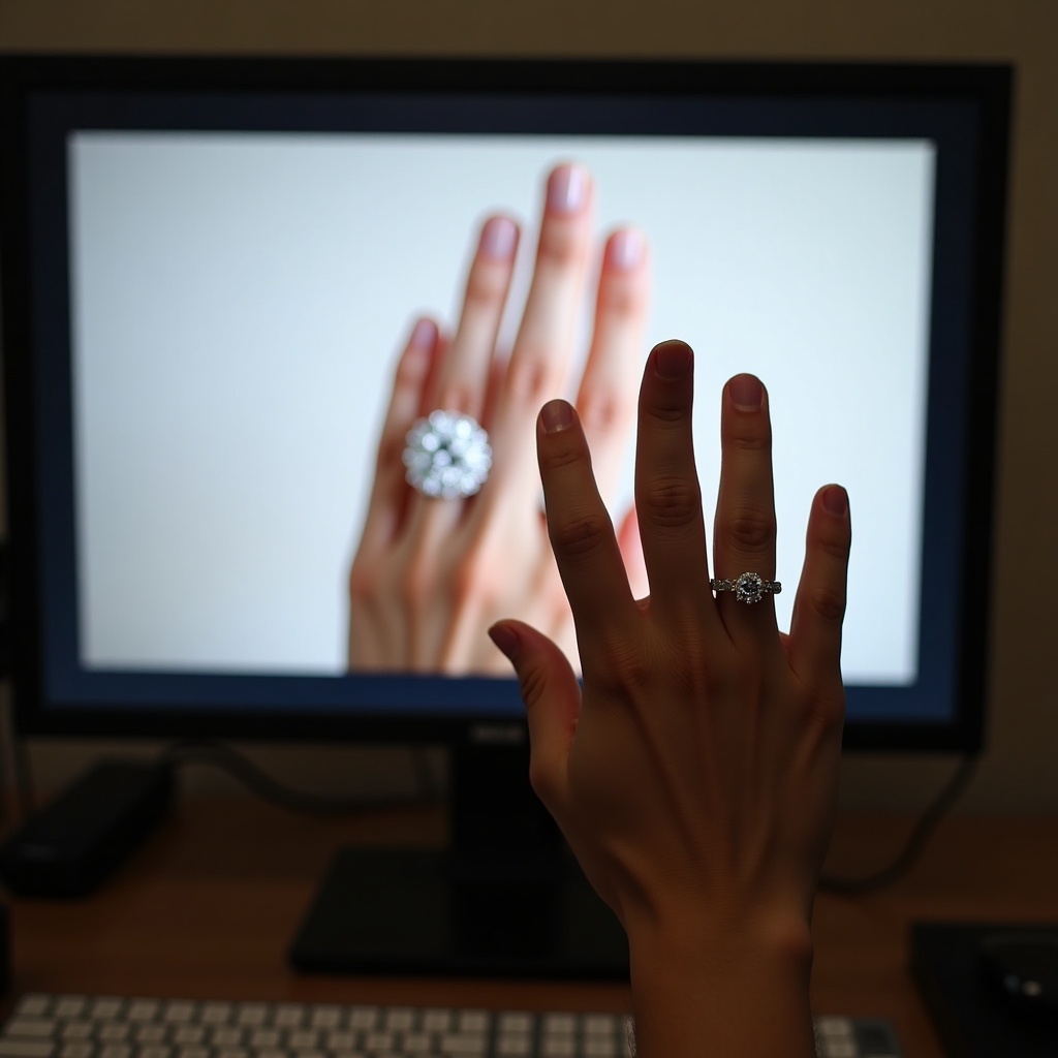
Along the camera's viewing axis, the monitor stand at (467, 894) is 102.4 centimetres out.
